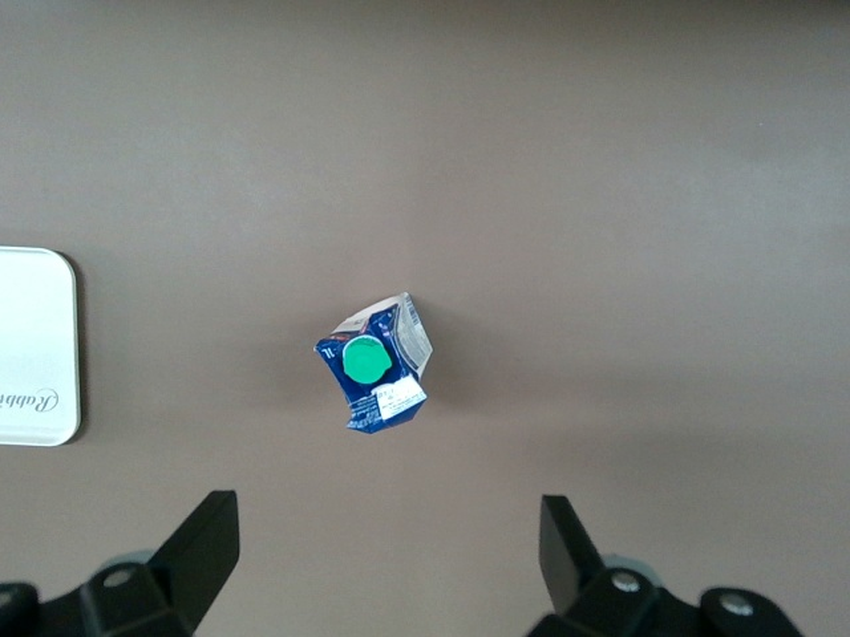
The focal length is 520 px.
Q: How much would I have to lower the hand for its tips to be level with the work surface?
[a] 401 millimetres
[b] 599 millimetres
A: [a]
